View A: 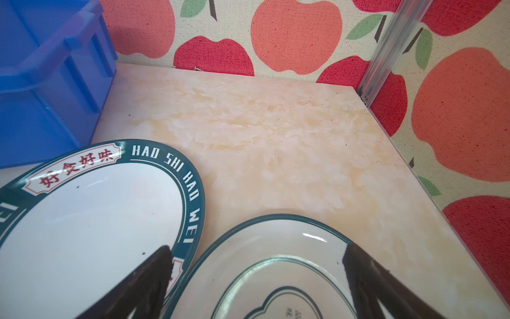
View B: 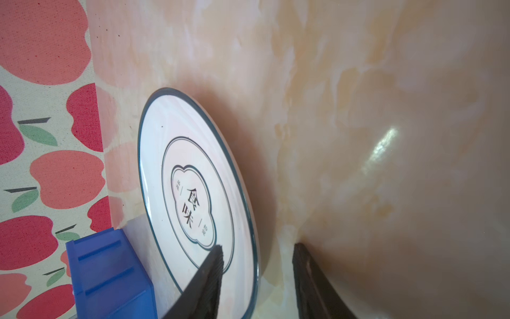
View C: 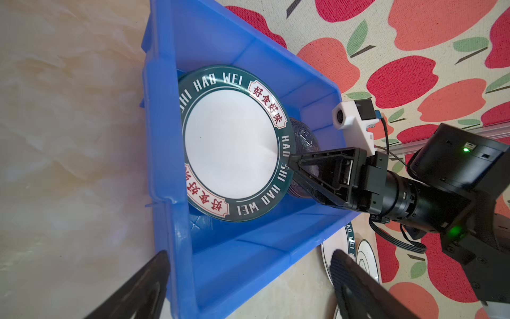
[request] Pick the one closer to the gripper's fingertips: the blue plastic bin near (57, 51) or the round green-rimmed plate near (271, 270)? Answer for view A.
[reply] round green-rimmed plate
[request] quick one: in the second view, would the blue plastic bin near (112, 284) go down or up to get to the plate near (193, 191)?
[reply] up
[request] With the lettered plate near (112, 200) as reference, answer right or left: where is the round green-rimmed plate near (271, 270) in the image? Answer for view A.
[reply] right
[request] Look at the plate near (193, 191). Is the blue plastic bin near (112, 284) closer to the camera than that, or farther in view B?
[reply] farther
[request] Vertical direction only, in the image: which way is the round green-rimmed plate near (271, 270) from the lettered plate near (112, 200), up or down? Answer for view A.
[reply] down
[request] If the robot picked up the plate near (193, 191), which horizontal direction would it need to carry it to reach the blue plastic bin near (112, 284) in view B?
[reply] left
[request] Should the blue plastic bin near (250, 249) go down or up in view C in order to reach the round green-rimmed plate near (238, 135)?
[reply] up
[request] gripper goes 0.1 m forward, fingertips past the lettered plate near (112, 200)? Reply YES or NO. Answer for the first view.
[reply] YES
